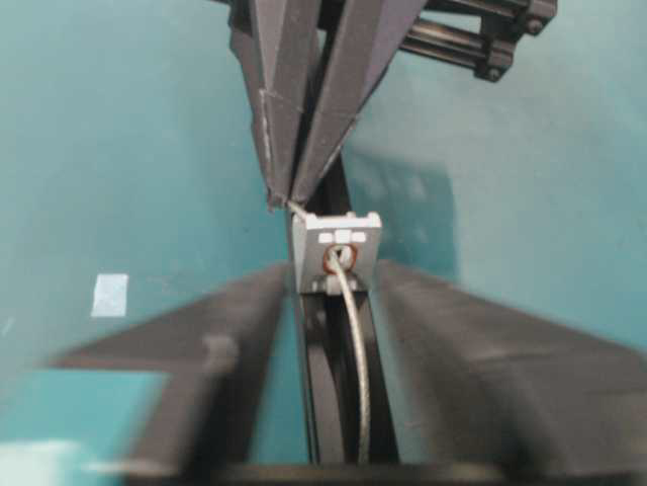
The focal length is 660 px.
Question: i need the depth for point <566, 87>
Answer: 13.0 inches

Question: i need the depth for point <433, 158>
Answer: 11.2 inches

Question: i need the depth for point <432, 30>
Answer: 9.7 inches

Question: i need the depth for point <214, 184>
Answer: 10.3 inches

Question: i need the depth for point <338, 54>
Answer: 6.5 inches

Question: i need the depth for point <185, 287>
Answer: 8.9 inches

